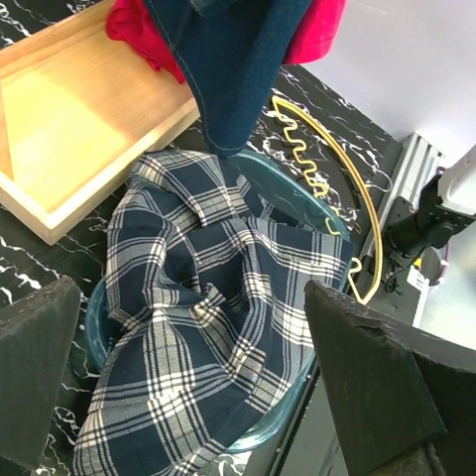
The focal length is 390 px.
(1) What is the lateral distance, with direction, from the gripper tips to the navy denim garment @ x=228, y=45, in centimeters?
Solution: 3.4 cm right
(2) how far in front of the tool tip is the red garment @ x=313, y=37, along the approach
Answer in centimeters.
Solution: 34.5 cm
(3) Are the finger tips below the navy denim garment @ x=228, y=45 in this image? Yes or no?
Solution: Yes
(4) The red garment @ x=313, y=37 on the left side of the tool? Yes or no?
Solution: No
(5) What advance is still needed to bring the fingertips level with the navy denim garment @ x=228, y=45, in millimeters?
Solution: 393 mm
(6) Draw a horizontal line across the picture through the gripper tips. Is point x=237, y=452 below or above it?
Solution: Below
